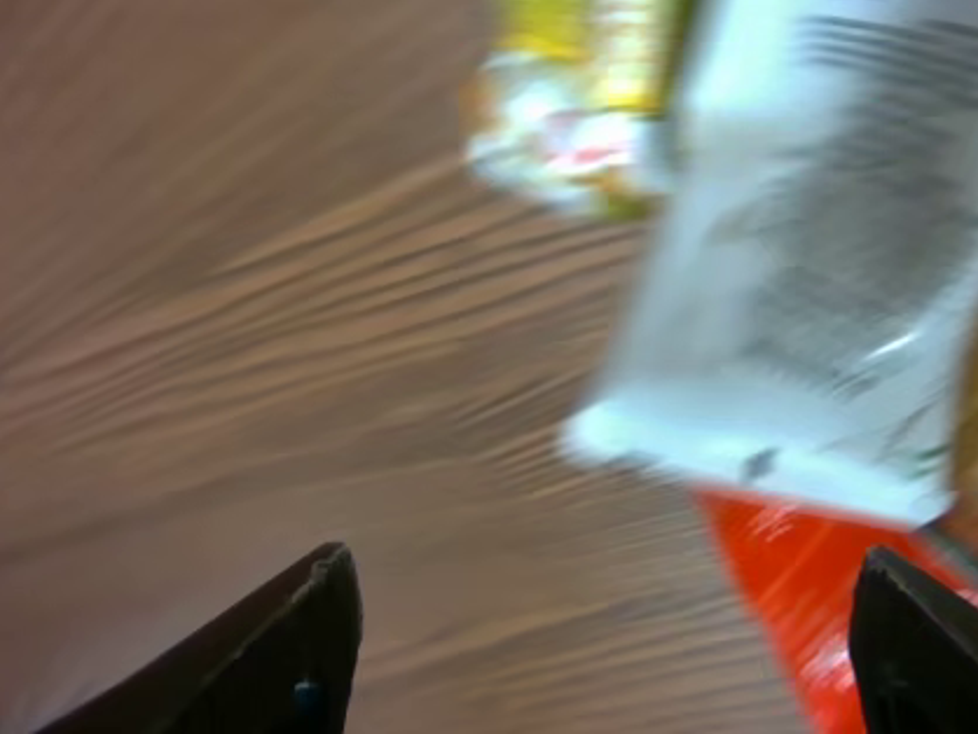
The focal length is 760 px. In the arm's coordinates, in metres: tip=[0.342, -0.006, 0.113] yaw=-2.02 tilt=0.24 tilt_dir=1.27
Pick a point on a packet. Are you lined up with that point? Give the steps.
Packet: at (897, 5)
Where the gripper would land: (673, 362)
Error right in the image: about 0.029 m
Error up in the image: about 0.065 m
Image right, in the arm's axes = (cos(yaw), sin(yaw)) = (cos(-2.02), sin(-2.02)) = (-0.434, -0.901)
Image up, in the arm's axes = (-sin(yaw), cos(yaw)) = (0.901, -0.434)
Move = error right * image right + error up * image up = 0.029 * (-0.434, -0.901) + 0.065 * (0.901, -0.434) = (0.046, -0.054) m
Target = tip + move = (0.342, -0.006) + (0.046, -0.054) = (0.388, -0.060) m
Distance to move = sqrt(0.046^2 + (-0.054)^2) = 0.071 m
Lined up (within 0.02 m)? 0.071 >= 0.02, so no
